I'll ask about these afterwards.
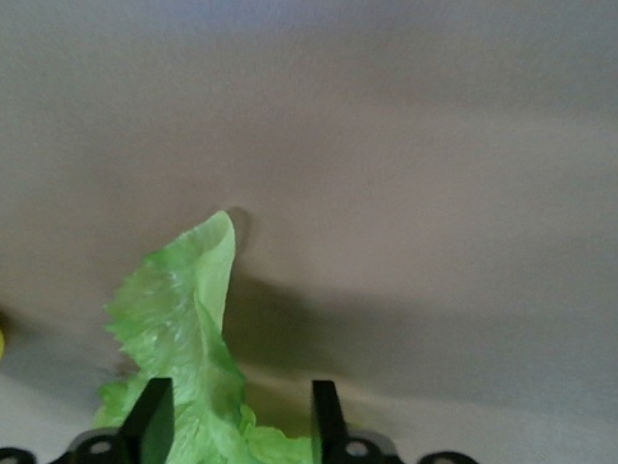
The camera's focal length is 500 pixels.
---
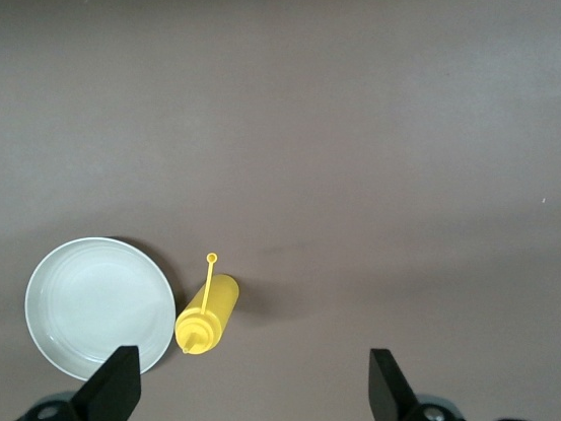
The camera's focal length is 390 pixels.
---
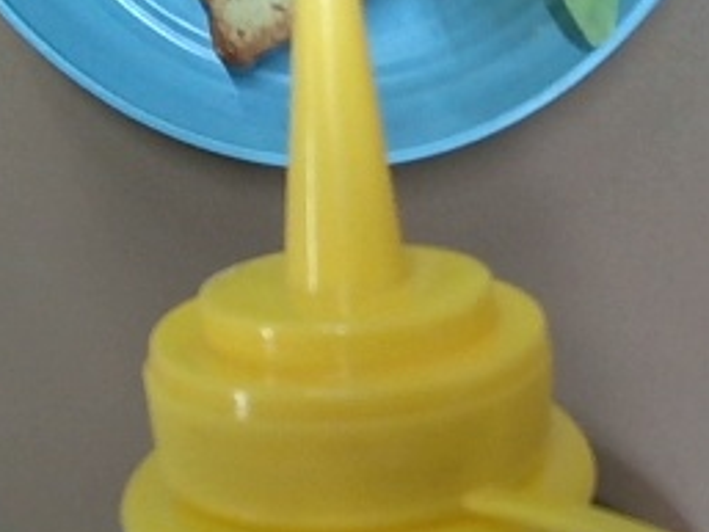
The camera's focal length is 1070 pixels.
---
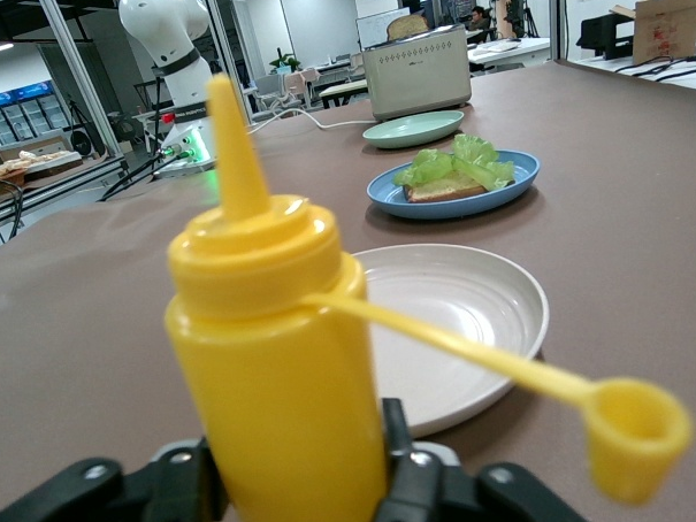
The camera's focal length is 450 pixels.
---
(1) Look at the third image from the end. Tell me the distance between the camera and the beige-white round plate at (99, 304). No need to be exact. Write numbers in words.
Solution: five hundred thirty millimetres
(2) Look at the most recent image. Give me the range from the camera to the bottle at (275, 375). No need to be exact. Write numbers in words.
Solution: eighty-eight millimetres
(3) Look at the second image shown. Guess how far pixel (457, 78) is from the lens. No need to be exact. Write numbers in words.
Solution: four hundred ninety-four millimetres
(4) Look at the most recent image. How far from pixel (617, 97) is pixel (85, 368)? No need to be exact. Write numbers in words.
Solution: nine hundred nineteen millimetres
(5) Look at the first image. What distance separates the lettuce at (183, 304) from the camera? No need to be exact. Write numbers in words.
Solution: one hundred sixty-one millimetres
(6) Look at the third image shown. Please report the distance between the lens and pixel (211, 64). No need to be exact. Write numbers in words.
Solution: two hundred ninety-five millimetres
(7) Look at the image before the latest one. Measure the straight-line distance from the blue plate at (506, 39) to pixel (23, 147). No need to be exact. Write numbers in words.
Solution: one hundred forty-three millimetres
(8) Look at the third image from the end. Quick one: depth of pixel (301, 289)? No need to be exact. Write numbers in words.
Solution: five hundred twenty-four millimetres
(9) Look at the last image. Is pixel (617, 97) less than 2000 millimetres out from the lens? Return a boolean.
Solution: true
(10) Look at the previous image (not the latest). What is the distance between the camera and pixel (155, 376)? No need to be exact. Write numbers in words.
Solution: ninety-four millimetres
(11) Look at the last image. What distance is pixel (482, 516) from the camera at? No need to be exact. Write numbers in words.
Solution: one hundred two millimetres
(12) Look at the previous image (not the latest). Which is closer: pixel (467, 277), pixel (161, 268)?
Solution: pixel (467, 277)
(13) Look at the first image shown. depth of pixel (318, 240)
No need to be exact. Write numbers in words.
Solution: one hundred fifty-five millimetres
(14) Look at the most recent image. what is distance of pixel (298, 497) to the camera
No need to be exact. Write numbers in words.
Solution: one hundred three millimetres
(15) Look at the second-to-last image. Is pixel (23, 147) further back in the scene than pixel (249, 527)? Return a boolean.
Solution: true
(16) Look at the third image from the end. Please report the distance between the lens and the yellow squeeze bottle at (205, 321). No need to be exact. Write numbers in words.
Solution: three hundred seventy-nine millimetres
